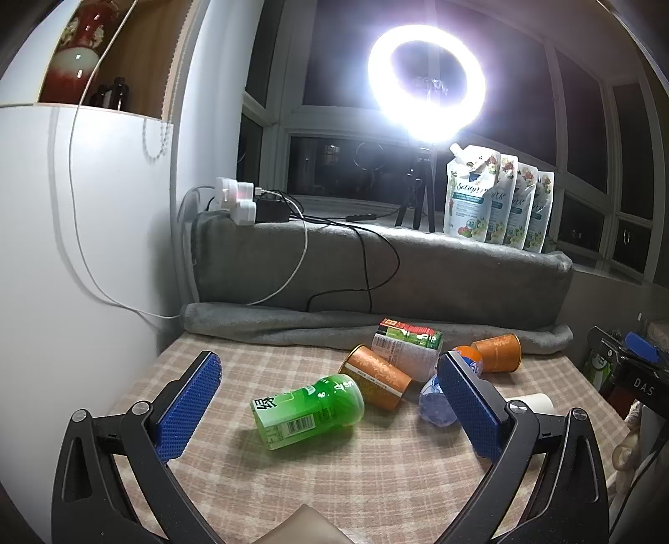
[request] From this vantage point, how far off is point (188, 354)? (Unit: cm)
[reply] 36.9
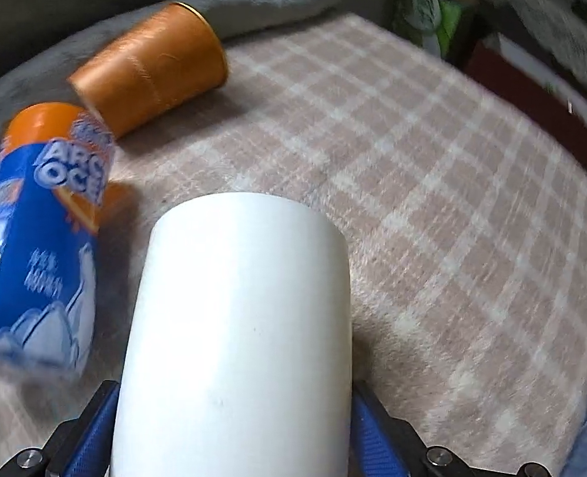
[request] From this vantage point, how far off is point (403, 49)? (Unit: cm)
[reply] 31.8
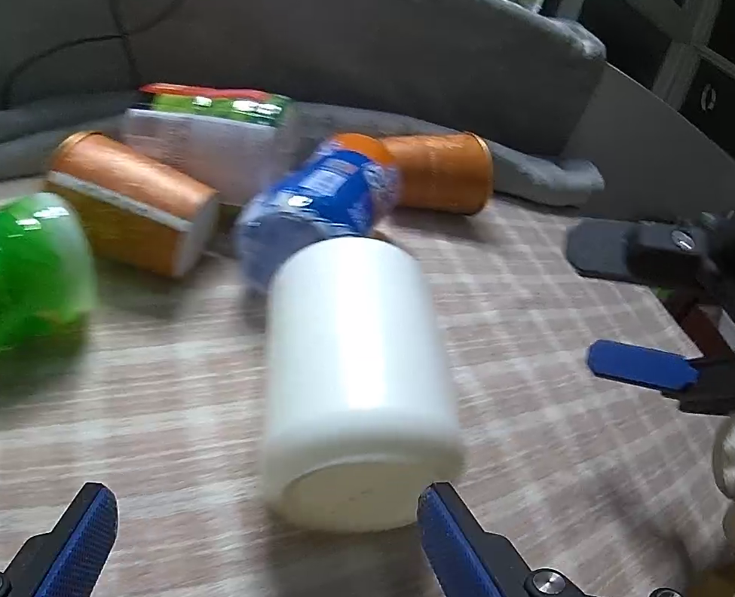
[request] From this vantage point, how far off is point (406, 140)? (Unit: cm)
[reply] 34.9
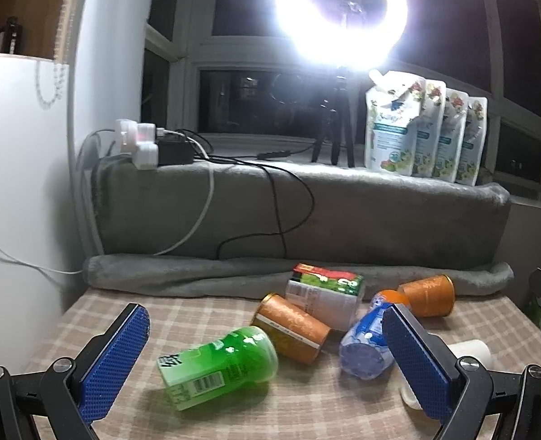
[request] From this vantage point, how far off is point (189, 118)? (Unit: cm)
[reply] 109.4
